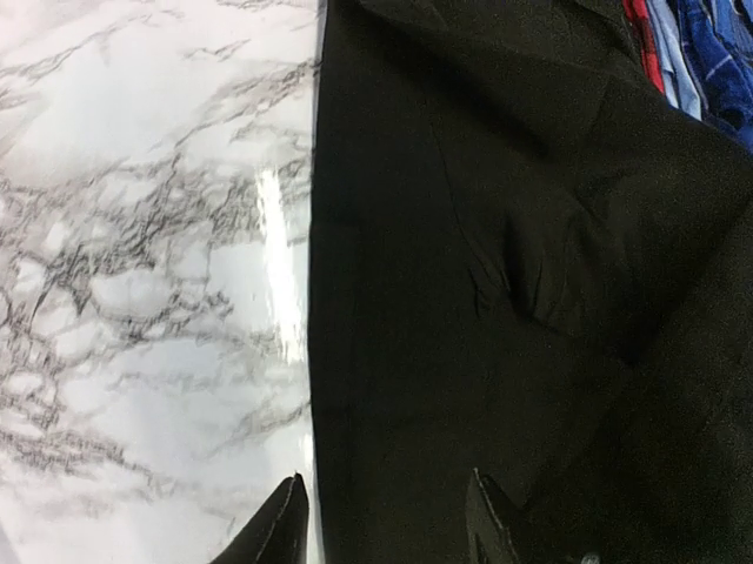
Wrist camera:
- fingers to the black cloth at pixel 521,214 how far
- About 172 mm
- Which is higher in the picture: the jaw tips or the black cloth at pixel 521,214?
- The black cloth at pixel 521,214
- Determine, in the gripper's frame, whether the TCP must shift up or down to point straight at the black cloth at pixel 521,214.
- Up
